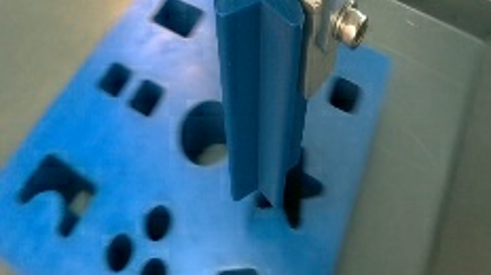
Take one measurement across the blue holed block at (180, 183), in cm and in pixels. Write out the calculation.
Physical size: about 23.4 cm
Edges: (39, 123), (338, 252)
Size in the image = sqrt((338 - 39)^2 + (252 - 123)^2) = 326 px
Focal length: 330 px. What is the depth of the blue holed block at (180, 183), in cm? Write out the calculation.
Depth = focal length * physical size / size in the image = 330 * 23.4 / 326 = 23.7 cm
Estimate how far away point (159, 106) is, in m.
0.26
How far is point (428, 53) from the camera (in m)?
0.34
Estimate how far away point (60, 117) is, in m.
0.26
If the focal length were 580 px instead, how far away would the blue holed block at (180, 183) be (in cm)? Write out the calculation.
Depth = focal length * physical size / size in the image = 580 * 23.4 / 326 = 41.6 cm
